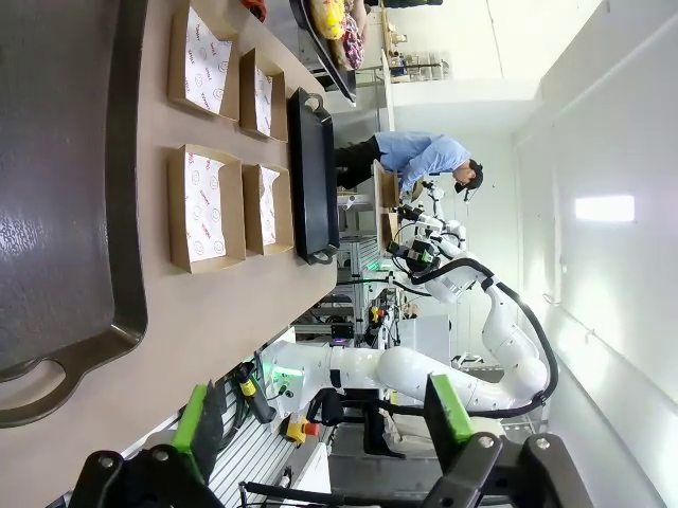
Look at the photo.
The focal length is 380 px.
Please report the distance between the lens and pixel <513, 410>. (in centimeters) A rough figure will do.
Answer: It's 76 cm away.
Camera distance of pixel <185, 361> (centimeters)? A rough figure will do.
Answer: Its depth is about 43 cm.
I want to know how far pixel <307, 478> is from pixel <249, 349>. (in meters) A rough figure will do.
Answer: It's about 0.74 m.
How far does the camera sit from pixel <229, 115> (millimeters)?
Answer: 543 mm, roughly.
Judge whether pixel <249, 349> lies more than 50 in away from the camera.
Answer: no
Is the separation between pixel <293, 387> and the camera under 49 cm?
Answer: no
